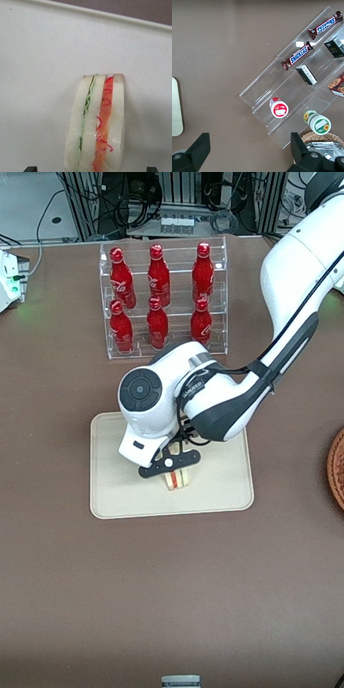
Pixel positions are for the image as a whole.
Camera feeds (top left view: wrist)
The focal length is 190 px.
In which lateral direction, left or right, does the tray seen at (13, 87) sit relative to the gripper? left
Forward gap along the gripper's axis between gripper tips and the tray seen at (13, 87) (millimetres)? 80 millimetres
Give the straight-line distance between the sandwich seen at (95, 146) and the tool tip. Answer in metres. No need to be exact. 0.03 metres
